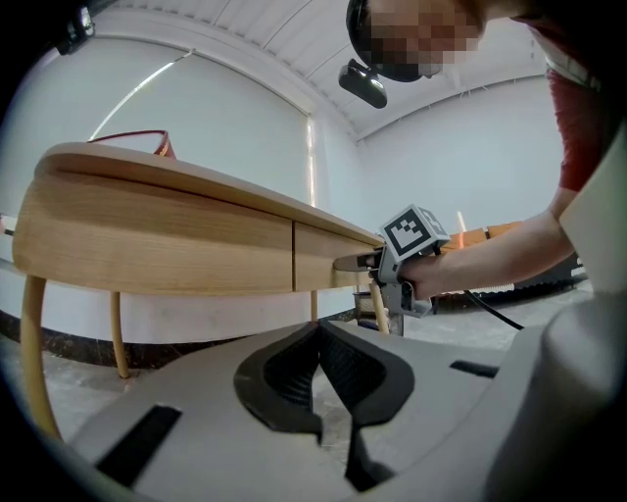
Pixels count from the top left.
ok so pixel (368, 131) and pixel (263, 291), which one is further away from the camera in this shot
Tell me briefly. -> Of pixel (368, 131) and pixel (263, 291), the more distant from the viewpoint is pixel (368, 131).
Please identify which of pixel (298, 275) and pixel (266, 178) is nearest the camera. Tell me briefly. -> Measured from the camera, the closer of pixel (298, 275) and pixel (266, 178) is pixel (298, 275).
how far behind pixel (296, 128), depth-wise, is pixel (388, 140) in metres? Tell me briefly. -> With pixel (296, 128) set to zero depth, pixel (388, 140) sits at 0.57 m.
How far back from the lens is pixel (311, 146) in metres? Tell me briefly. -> The z-distance from the camera to pixel (311, 146) is 1.50 m.
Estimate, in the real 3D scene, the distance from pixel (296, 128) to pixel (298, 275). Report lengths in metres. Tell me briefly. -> Pixel (298, 275) lies at a distance from pixel (296, 128) of about 1.83 m.
